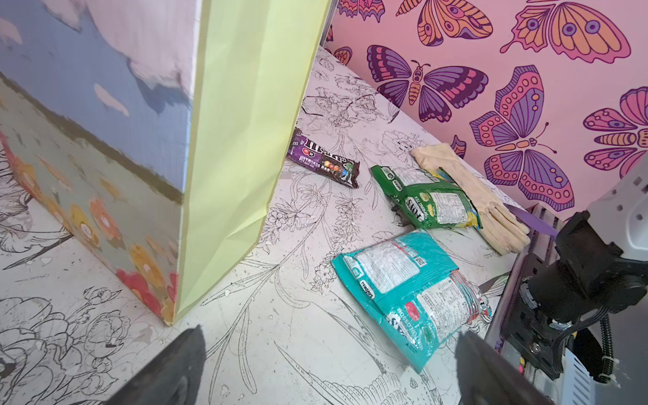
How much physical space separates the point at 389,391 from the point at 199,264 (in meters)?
0.204

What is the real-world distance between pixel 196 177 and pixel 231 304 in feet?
0.533

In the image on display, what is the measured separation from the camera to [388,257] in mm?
339

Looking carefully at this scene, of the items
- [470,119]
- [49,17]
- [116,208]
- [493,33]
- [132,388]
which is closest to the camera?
[132,388]

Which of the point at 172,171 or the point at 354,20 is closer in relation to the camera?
the point at 172,171

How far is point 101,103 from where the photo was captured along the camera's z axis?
13.7 centimetres

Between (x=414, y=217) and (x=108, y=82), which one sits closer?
(x=108, y=82)

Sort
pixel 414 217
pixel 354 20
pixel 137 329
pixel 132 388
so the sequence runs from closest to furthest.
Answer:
pixel 132 388
pixel 137 329
pixel 414 217
pixel 354 20

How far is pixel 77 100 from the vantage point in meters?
0.145

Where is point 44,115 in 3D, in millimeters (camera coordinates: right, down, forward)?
(-173, -51, 177)

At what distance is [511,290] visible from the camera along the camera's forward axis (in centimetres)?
41.7

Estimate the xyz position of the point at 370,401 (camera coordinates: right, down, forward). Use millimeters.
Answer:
(41, 165, 263)

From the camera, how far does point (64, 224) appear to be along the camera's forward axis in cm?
26.3

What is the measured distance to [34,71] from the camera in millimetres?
153

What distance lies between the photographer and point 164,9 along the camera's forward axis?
0.317 ft

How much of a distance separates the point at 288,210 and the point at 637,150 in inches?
25.18

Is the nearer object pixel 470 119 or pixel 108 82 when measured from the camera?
pixel 108 82

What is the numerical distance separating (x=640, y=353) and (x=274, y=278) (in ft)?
1.798

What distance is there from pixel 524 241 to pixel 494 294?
15.1cm

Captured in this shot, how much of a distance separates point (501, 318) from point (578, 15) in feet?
1.723

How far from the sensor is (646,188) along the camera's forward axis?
263mm

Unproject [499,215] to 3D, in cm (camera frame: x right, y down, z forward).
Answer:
(32.7, 2.1, 52.5)

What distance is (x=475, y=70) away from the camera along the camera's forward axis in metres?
0.627
